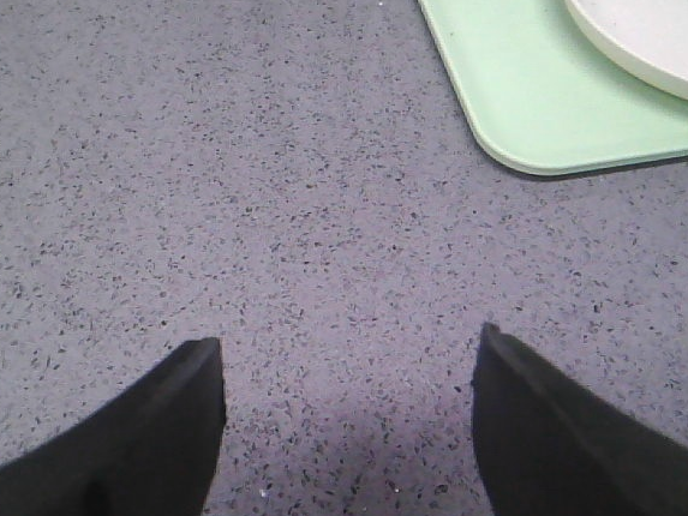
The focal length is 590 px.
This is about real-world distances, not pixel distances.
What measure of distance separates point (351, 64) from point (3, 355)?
226mm

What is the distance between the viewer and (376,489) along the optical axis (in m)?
0.216

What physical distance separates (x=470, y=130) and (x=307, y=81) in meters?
0.094

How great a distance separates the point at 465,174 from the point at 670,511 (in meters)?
0.241

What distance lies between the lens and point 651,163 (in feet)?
0.976

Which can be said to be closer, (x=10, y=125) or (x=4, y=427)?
(x=4, y=427)

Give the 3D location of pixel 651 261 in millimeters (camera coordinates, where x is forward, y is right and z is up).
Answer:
(267, 139, -1)

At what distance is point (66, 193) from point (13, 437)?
0.114m

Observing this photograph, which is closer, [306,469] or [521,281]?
[306,469]

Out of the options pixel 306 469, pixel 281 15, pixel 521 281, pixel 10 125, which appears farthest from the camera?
pixel 281 15

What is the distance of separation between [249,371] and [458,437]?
0.279 feet

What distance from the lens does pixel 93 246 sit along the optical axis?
0.880 ft

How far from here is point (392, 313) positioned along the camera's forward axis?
0.252 metres

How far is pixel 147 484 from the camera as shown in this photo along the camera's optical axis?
8.3 cm

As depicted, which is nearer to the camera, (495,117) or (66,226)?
(66,226)

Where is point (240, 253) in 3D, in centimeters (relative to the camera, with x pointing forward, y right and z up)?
(26.7, -4.7, 0.2)

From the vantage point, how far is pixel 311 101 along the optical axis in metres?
0.318

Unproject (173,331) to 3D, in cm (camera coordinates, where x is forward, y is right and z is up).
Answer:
(24.7, -7.1, -3.1)

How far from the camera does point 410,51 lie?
0.340 metres

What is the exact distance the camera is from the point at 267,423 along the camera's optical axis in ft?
0.748

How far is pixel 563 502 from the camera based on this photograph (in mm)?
82

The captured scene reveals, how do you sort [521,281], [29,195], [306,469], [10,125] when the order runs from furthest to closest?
[10,125] → [29,195] → [521,281] → [306,469]

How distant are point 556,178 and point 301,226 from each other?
0.423 ft
